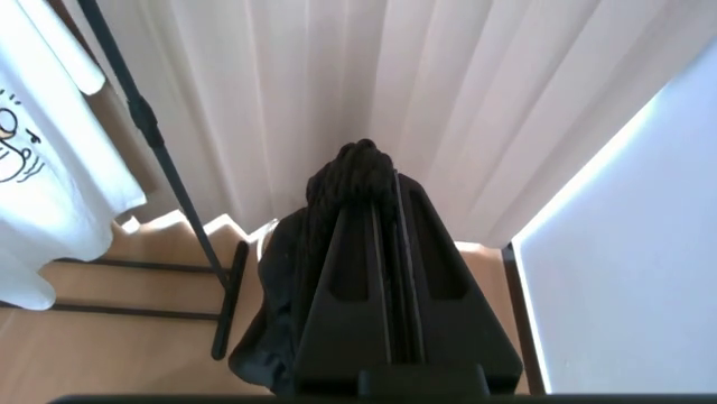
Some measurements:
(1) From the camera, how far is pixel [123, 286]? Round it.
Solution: About 124 centimeters.
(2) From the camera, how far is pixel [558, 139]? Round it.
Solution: About 98 centimeters.
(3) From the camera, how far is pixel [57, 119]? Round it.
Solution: About 77 centimeters.
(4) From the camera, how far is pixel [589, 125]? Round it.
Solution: About 94 centimeters.
